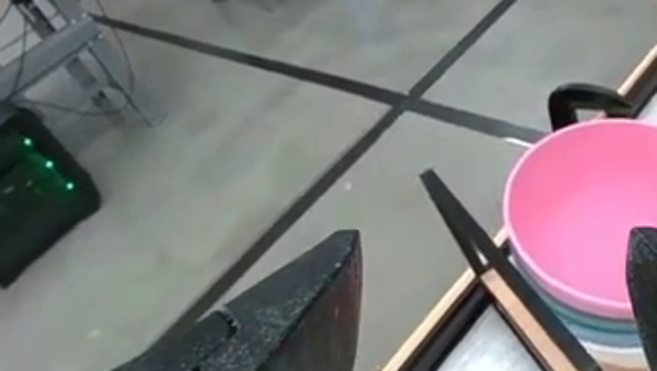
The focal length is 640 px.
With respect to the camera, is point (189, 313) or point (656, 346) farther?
point (189, 313)

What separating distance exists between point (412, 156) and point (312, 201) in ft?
1.166

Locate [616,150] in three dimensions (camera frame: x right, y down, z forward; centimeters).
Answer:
(20.7, -2.5, 43.0)

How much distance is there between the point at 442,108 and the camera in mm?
2140

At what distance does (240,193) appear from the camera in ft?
7.526

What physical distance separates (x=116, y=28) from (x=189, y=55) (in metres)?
0.925

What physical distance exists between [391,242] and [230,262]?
53.7 cm

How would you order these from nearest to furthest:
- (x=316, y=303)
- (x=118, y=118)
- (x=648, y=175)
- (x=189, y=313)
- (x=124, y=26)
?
1. (x=316, y=303)
2. (x=648, y=175)
3. (x=189, y=313)
4. (x=118, y=118)
5. (x=124, y=26)

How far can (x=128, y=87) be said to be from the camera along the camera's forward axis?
2.958 metres

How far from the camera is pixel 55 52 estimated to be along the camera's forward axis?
2612 mm

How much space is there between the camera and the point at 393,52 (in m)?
2.531

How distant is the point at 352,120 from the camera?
7.620ft

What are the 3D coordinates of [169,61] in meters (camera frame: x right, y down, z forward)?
(-0.779, -0.625, 3.320)

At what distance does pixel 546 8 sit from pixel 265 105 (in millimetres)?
1182

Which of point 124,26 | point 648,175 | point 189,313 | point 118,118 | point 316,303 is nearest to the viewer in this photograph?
point 316,303

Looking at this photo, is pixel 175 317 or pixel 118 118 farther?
pixel 118 118

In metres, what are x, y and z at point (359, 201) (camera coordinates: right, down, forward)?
(0.105, 0.047, 2.011)

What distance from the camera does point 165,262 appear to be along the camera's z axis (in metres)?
2.205

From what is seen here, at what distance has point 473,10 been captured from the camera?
250.1 centimetres

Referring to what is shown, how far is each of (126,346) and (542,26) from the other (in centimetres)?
173.9

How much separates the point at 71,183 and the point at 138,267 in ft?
1.738

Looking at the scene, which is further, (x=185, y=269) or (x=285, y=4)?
(x=285, y=4)

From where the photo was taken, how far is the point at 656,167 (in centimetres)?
41.1
